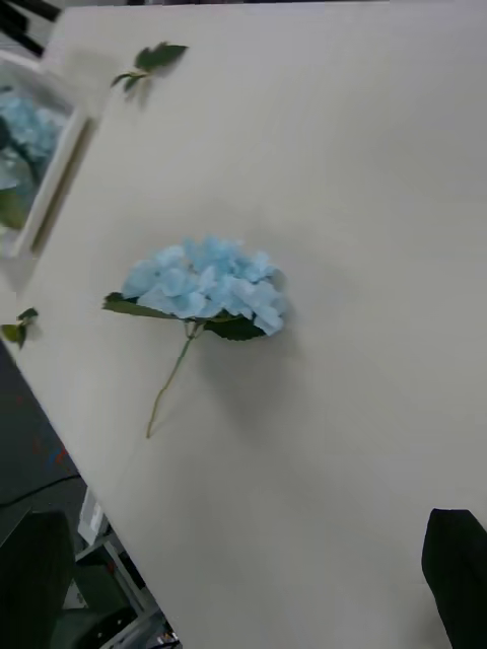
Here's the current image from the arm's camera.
**So how far away from us is the spot at x=409, y=258 in this picture in inches? Format: JSON**
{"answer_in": 14.3}

**So how far away from us is the spot at x=465, y=131 in this picture in inches? Format: JSON**
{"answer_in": 13.8}

**So how far away from us is the spot at x=419, y=171 in this picture in inches? Format: JSON**
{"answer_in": 14.6}

**So how far away from us is the spot at x=126, y=33 in this picture in inches? Format: JSON**
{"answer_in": 29.7}

